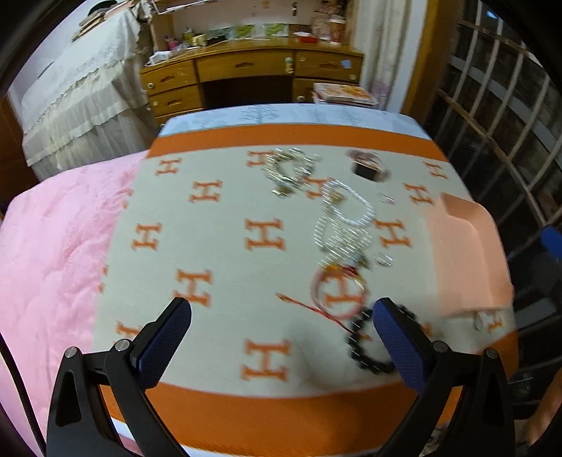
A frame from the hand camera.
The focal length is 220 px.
- How far off is pixel x=213, y=415 from pixel x=223, y=69? I need it in inches.
- 49.0 inches
- distance camera pixel x=223, y=69
I need it in inches.
- 32.0 inches
- Looking at this photo, what's the depth of pixel x=444, y=278? I need it in inches.
- 8.6 inches
- Can you estimate how far pixel x=316, y=143 is from pixel x=444, y=278? I need it in inches.
- 12.2 inches
- For this image, determine the depth of pixel x=285, y=99. I need it in inches.
- 40.8 inches
- So how far away from us is pixel x=213, y=415 in this picture? I need it in inches.
- 6.5 inches
- I need to know: is pixel x=316, y=143 nearer the camera than pixel x=462, y=202 is?
- No
- Tell me if pixel x=350, y=217 is nearer to the camera than 20 inches.
- Yes
